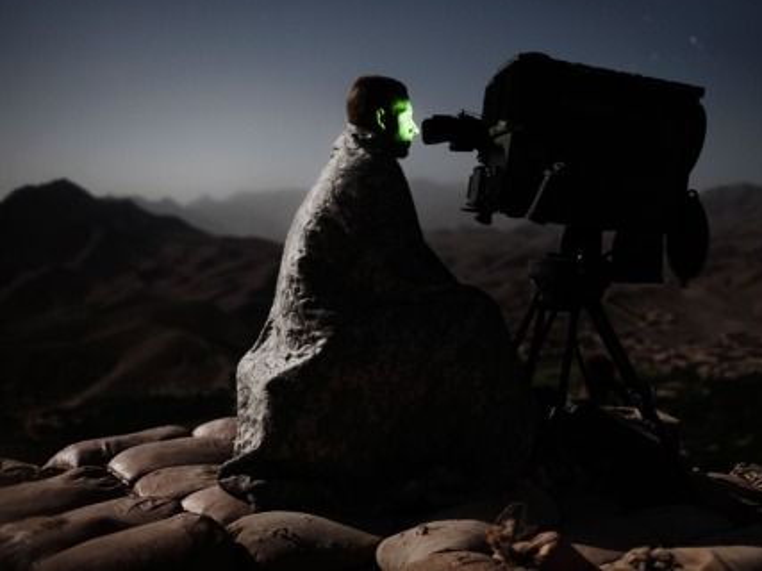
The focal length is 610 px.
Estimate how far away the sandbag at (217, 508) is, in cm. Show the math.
Edge pixels: (181, 502), (253, 511)
True size ≈ 37.4 cm
Size in the image = √((253 - 181)² + (511 - 502)²) = 73 px
Depth = focal length · true size / size in the image = 610 · 37.4 / 73 = 312.5 cm
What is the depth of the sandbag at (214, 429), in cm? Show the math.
Edge pixels: (192, 430), (235, 433)
True size ≈ 32.4 cm
Size in the image = √((235 - 192)² + (433 - 430)²) = 43 px
Depth = focal length · true size / size in the image = 610 · 32.4 / 43 = 459.6 cm
